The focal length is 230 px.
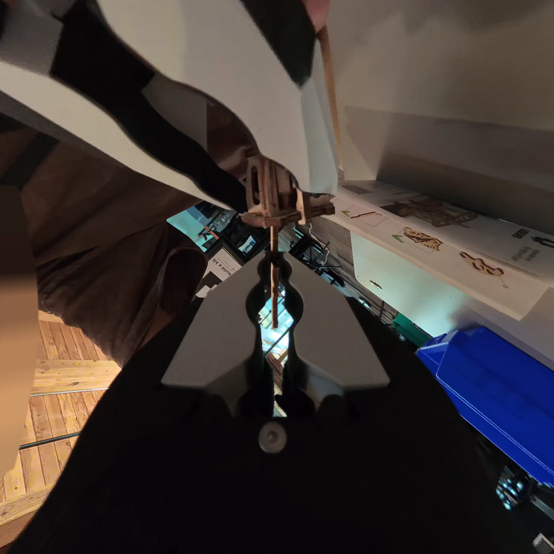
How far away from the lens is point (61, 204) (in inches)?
11.63

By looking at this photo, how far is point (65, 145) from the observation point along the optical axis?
0.857 feet

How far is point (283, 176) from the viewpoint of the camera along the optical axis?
0.108 metres

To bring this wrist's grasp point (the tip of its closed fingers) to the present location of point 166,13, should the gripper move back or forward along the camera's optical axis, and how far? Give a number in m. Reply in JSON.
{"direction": "back", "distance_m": 0.110}

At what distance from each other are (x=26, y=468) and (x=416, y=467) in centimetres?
344.6

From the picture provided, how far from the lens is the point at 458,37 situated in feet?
0.400

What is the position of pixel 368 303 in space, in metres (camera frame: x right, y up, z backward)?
(1.494, -0.443, -3.815)

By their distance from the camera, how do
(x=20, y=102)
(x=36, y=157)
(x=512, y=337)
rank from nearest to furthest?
(x=20, y=102) < (x=36, y=157) < (x=512, y=337)

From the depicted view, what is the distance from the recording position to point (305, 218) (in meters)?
0.106

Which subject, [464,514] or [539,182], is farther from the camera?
[539,182]

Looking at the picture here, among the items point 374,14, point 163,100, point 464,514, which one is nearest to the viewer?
point 464,514

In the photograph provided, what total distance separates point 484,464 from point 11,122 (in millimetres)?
2301

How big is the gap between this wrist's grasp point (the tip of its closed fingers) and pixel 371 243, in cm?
29.7

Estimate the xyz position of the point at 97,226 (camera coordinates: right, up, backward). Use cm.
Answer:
(-24.8, 7.1, -32.2)

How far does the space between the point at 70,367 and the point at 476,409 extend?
3725 mm

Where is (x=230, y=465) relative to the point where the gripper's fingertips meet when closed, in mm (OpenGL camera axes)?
(-8, -52, 107)

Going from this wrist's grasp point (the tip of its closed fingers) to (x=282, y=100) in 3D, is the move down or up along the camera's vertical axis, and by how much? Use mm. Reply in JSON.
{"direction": "up", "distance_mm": 27}

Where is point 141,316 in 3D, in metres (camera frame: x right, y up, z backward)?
(-0.184, -0.054, -0.315)

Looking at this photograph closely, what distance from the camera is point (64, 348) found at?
2.872 m

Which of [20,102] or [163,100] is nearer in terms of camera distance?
[20,102]

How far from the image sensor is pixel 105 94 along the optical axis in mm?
67

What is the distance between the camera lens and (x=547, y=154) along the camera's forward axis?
133mm

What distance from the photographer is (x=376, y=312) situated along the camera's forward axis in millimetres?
3842

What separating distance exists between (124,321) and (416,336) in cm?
245.9

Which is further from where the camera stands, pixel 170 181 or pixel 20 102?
pixel 170 181

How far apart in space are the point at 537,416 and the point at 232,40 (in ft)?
1.503

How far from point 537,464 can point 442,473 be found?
62.1 cm
